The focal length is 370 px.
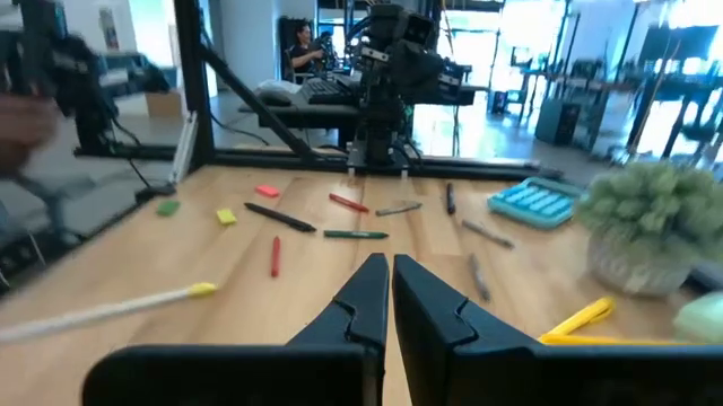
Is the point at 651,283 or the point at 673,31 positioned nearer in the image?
the point at 651,283

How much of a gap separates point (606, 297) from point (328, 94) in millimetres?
962

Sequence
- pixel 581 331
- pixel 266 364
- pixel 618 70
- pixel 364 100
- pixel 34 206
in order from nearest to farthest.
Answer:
1. pixel 266 364
2. pixel 581 331
3. pixel 34 206
4. pixel 364 100
5. pixel 618 70

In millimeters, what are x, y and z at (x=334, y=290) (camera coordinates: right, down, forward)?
(-26, 89, 387)

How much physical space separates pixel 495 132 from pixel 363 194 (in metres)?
4.241

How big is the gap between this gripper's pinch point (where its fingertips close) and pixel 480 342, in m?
0.051

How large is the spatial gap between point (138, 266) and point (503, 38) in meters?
4.646

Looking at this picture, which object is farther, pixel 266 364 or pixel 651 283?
pixel 651 283

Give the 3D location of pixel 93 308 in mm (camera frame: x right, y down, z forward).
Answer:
(-249, 96, 340)

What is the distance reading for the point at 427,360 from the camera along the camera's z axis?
73 millimetres

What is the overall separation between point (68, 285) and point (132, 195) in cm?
23.6

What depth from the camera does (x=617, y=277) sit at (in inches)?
15.54

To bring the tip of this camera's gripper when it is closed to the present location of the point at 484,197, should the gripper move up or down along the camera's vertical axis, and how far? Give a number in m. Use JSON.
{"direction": "up", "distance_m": 0.032}

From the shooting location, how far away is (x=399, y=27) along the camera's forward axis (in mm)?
558

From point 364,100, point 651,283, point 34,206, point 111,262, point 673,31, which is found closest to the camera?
point 651,283

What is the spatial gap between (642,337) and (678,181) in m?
0.159

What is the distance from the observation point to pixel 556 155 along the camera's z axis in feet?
13.338

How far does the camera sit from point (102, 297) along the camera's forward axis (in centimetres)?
35.6

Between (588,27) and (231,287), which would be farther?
(588,27)

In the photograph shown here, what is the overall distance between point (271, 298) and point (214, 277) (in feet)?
0.245

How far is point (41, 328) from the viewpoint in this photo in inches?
12.27

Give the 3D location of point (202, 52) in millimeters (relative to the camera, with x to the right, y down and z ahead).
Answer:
(-288, -281, 670)

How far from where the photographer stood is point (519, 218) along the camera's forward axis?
1.851 ft

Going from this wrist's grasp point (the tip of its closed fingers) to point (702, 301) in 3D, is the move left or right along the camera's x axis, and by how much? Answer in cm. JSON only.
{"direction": "right", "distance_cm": 28.6}

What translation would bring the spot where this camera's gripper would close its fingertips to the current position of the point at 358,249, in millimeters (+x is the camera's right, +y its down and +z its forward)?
(-12, 37, 358)

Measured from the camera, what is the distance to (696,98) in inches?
133.42

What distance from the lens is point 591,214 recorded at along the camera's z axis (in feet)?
1.313
